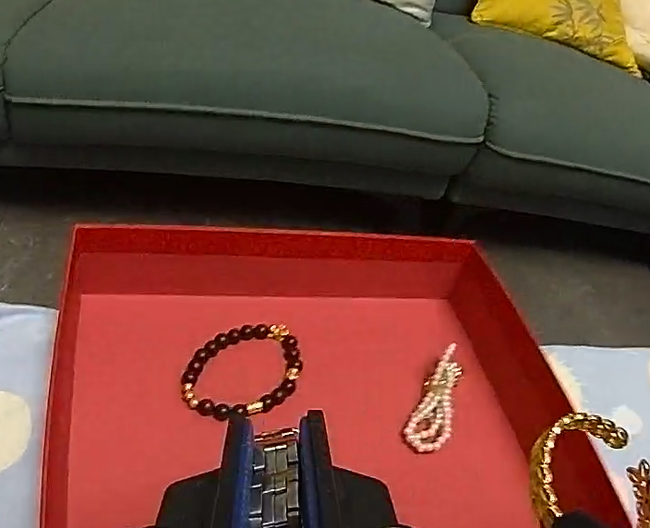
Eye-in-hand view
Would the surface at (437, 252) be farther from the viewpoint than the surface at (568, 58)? nope
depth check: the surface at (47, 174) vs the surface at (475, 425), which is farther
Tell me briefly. Farther: the surface at (47, 174)
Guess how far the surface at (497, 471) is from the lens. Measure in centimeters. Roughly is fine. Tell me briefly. The camera is 28 centimetres from the surface at (497, 471).
